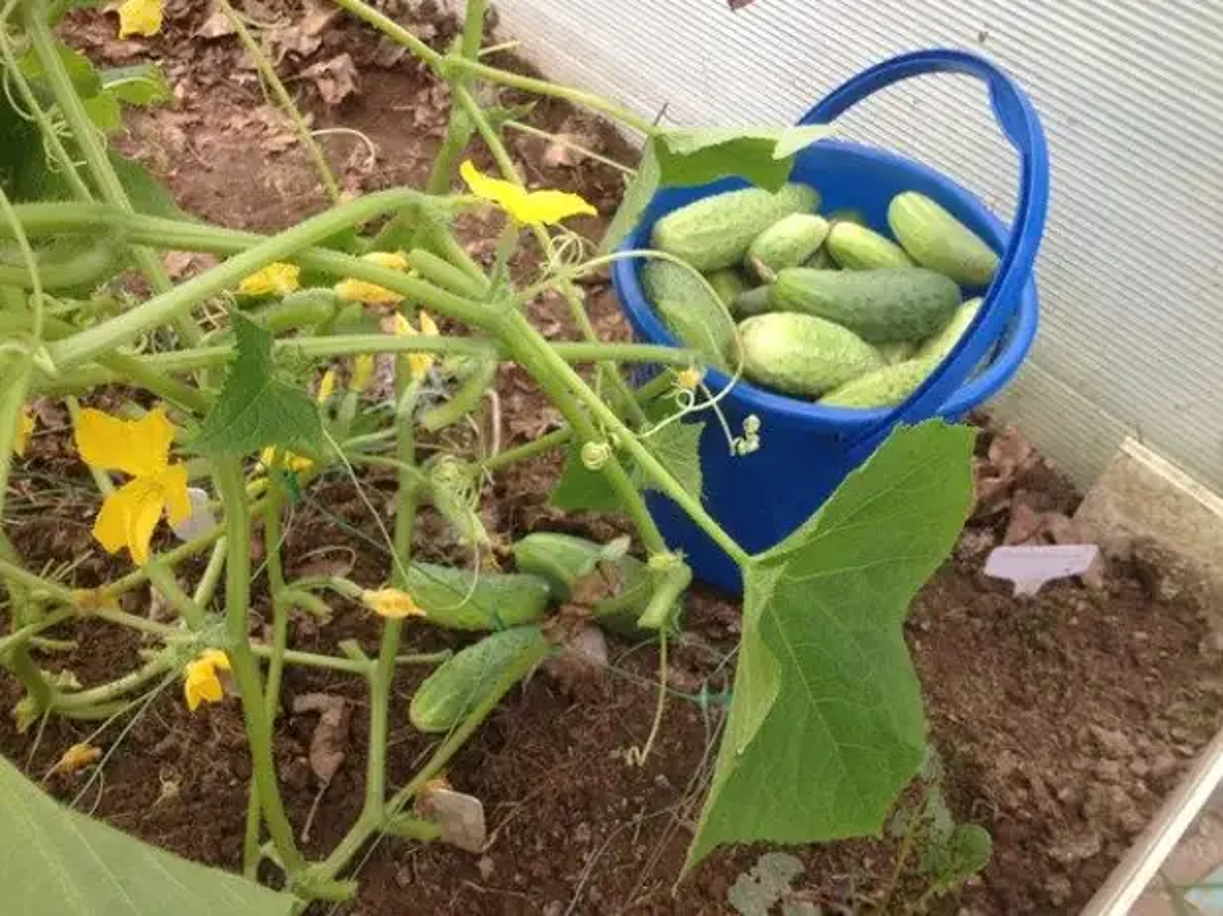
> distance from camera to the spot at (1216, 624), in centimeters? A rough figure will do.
145 cm
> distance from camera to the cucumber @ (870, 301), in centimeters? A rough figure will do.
135 cm
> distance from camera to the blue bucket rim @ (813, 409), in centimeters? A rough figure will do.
124 cm
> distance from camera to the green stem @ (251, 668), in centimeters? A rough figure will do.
107 cm
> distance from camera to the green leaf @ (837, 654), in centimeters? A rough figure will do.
103 cm
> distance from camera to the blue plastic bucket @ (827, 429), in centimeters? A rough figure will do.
124 cm
